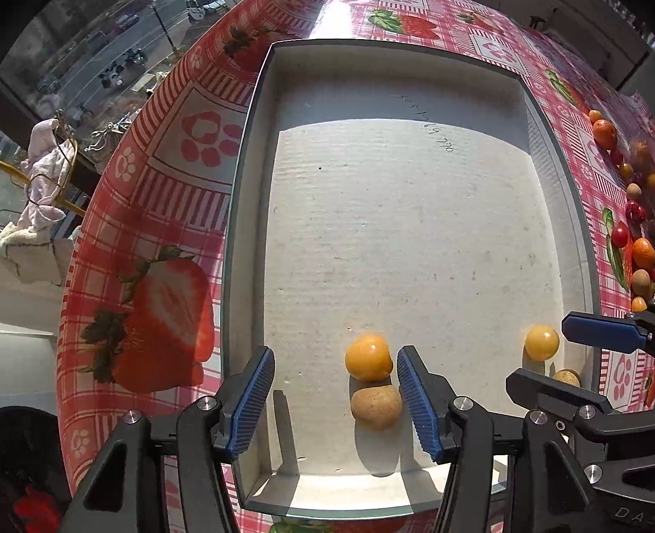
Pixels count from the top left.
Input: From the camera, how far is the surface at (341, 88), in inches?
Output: 6.7
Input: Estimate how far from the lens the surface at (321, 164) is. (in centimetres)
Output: 15.5
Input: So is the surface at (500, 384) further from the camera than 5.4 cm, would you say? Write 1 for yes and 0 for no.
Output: 1
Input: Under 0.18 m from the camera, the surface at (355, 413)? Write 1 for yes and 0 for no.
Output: 1
